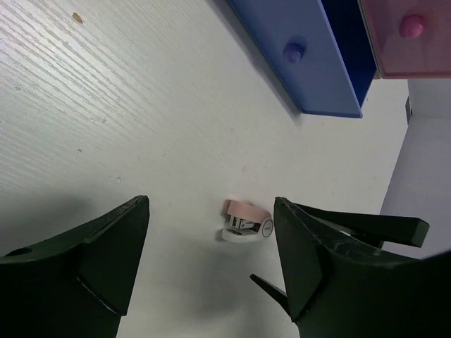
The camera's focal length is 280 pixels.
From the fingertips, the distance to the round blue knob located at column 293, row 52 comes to 18 cm.
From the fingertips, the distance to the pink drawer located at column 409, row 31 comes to 24 cm.
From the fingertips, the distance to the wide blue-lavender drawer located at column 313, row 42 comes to 18 cm.
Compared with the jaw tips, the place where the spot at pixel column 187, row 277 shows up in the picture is lower.
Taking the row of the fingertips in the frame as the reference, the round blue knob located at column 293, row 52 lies above it.
